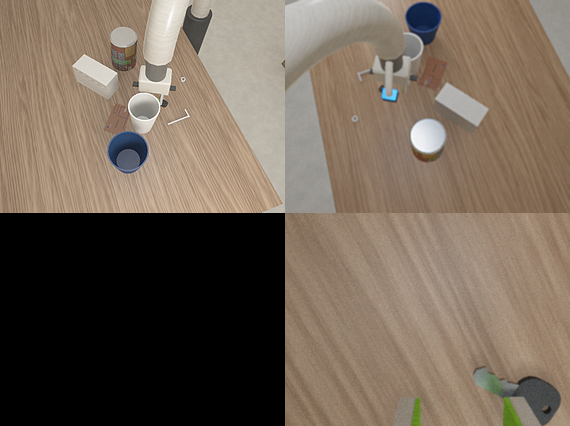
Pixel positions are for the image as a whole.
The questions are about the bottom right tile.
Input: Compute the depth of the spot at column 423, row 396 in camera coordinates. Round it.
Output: Its depth is about 13 centimeters.
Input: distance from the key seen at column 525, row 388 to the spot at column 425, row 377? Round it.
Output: It comes to 4 centimeters.
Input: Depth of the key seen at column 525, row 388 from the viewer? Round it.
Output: 13 centimeters, roughly.
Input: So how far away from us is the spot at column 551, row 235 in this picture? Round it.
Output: The camera is 12 centimeters from the spot at column 551, row 235.
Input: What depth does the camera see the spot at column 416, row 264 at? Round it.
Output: Close to 12 centimeters.
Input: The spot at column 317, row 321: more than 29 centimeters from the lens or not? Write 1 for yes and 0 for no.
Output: 0
